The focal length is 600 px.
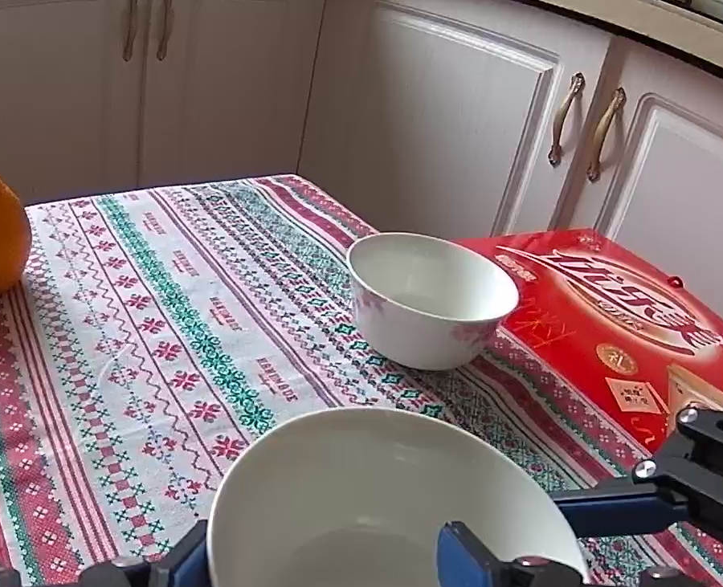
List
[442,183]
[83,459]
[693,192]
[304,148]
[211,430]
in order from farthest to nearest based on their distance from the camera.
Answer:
[304,148], [442,183], [693,192], [211,430], [83,459]

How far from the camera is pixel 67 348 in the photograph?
1.061 feet

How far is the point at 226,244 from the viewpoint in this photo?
0.464 m

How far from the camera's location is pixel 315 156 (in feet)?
4.240

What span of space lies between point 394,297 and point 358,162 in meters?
0.824

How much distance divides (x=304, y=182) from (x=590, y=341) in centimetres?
31.8

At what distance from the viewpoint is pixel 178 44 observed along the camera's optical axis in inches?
39.42

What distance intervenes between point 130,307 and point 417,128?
0.779 meters

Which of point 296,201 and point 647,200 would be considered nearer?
point 296,201

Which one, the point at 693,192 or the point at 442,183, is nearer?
the point at 693,192

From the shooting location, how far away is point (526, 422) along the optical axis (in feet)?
1.154

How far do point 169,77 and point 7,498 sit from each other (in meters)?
0.960

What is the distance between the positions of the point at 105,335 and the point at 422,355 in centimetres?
19.2

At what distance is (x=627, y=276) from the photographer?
2.018ft

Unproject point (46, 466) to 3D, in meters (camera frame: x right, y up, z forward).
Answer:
(-0.149, -0.078, 0.247)

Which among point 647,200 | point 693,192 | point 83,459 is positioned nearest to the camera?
point 83,459

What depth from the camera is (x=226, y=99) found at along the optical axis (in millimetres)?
1132

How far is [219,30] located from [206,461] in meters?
0.979

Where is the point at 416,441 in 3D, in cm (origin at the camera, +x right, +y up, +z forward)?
(1.7, -4.4, 17.5)

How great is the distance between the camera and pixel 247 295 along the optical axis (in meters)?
0.409

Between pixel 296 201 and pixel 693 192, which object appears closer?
pixel 296 201

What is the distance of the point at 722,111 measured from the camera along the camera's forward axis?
635 mm

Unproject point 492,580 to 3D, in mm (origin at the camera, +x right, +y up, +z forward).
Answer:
(25, -53, 101)
